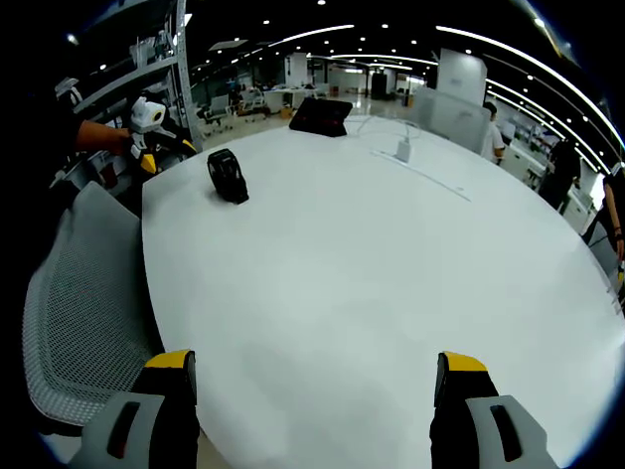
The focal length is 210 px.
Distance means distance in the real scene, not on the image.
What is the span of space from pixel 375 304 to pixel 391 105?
5685 millimetres

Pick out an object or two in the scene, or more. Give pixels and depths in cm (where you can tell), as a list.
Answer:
- tape measure (228, 175): 33.4 cm
- mesh chair (76, 315)

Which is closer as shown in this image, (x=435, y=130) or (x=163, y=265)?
(x=163, y=265)

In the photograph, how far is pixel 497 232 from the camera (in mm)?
297

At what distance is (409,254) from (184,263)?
309mm

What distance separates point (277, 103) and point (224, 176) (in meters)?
4.446

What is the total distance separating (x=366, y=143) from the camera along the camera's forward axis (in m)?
0.587

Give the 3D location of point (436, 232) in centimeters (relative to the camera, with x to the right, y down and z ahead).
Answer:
(19.6, -0.7, 29.2)

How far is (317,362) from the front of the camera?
165mm

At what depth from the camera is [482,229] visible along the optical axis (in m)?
0.302

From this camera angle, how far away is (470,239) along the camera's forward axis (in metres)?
0.281

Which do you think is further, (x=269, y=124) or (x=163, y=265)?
(x=269, y=124)

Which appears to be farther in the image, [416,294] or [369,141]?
[369,141]

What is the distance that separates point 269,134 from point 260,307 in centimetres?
64.0

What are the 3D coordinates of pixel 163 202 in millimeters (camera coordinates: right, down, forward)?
(-333, -79, 383)

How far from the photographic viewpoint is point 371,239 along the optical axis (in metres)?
0.280

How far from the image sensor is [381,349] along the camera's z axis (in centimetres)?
17.1

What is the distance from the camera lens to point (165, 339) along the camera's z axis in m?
0.171
